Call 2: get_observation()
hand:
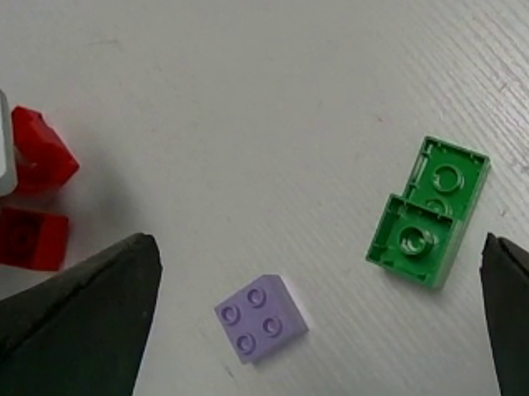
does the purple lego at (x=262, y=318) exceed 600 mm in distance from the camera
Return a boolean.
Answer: False
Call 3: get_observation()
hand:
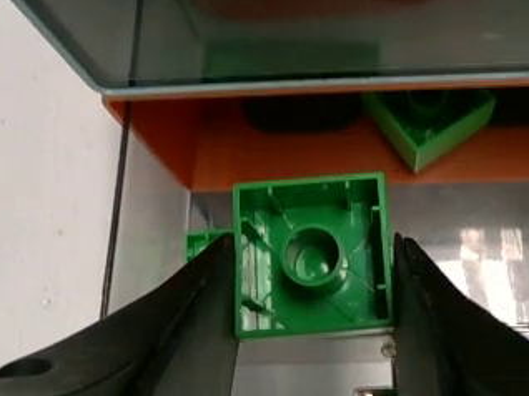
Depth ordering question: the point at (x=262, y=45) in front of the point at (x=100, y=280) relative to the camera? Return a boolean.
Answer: True
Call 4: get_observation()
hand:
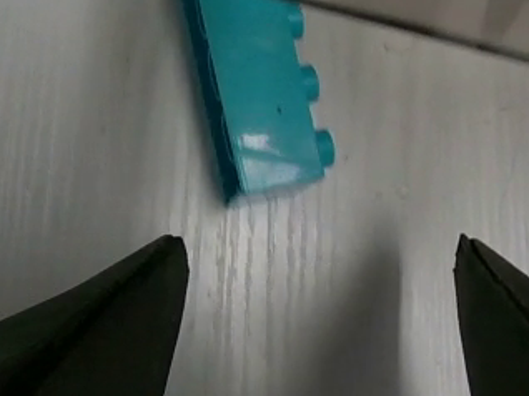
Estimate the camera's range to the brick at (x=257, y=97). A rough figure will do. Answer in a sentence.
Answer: The brick at (x=257, y=97) appears at a camera distance of 145 mm.
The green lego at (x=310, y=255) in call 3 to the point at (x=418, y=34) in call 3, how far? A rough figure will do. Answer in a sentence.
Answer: The straight-line distance between the green lego at (x=310, y=255) in call 3 and the point at (x=418, y=34) in call 3 is 53 mm.
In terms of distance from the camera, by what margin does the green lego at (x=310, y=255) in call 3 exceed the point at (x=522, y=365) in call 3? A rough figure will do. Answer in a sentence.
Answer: With the point at (x=522, y=365) in call 3 set to zero depth, the green lego at (x=310, y=255) in call 3 sits at 64 mm.
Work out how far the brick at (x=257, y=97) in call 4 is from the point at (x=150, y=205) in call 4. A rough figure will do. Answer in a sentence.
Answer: The estimated distance from the point at (x=150, y=205) in call 4 to the brick at (x=257, y=97) in call 4 is 43 mm.
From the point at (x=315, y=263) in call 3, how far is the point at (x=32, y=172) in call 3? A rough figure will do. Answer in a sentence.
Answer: Taking depth into account, the point at (x=315, y=263) in call 3 and the point at (x=32, y=172) in call 3 are 250 mm apart.
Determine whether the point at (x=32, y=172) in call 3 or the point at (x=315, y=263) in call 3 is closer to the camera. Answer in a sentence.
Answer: Between the point at (x=32, y=172) in call 3 and the point at (x=315, y=263) in call 3, the one closer to the camera is the point at (x=315, y=263) in call 3.
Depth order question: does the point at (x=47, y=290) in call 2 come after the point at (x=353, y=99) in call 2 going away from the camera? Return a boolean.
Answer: False
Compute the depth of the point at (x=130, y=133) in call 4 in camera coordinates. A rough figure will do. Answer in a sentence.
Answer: The z-distance from the camera to the point at (x=130, y=133) in call 4 is 170 mm.
